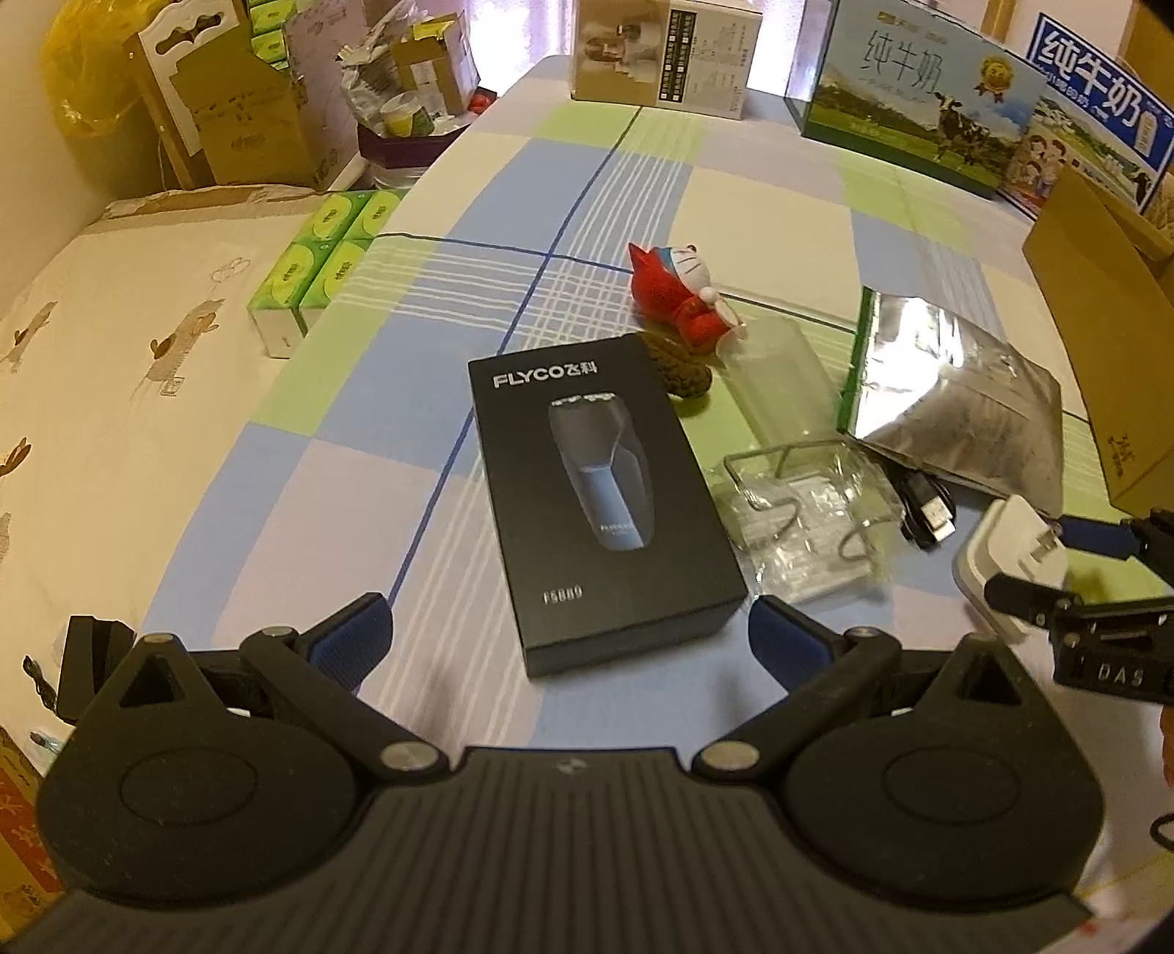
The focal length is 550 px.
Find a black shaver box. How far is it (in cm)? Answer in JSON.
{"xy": [617, 558], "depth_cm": 18.5}
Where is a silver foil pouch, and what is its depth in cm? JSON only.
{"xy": [935, 392], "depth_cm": 22.2}
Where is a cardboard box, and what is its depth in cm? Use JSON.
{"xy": [670, 54], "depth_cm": 42.9}
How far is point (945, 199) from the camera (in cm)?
45.2
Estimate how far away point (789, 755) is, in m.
0.060
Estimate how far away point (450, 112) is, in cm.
89.6
